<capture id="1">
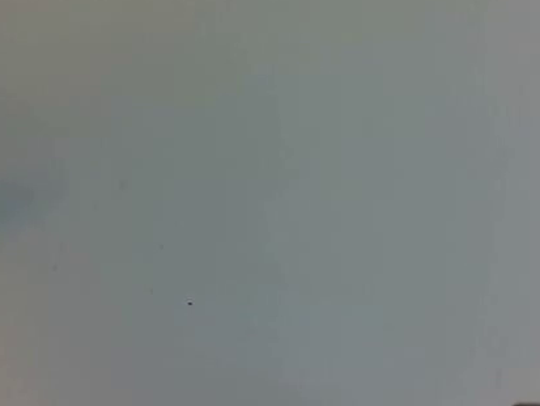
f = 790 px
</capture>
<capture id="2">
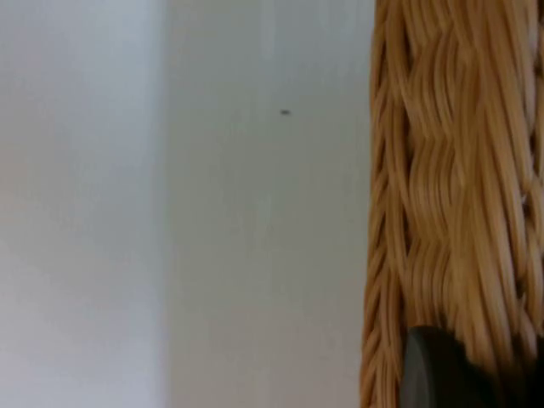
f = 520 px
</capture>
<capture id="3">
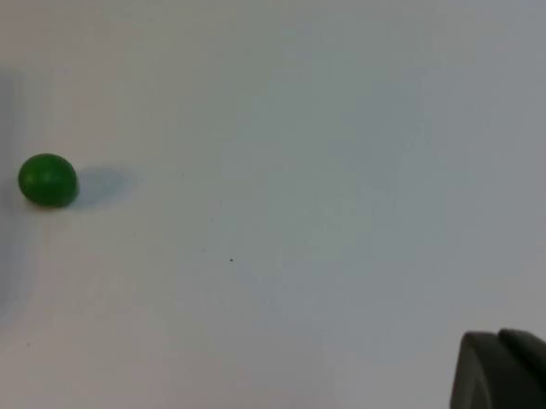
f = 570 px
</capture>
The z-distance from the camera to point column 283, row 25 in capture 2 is 240 mm.
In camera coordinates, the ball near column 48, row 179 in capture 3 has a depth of 458 mm.
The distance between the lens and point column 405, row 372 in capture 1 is 407 mm.
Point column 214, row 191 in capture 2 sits 235 mm from the camera.
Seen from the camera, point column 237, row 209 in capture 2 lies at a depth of 236 mm.
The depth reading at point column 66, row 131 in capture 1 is 524 mm.
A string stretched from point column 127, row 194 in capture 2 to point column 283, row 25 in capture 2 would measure 104 mm.
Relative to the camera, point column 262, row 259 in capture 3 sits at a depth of 439 mm.
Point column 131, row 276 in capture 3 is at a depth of 439 mm.
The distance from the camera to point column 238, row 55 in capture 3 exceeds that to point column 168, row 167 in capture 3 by 82 mm.
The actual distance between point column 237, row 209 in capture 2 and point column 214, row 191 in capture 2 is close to 13 mm.
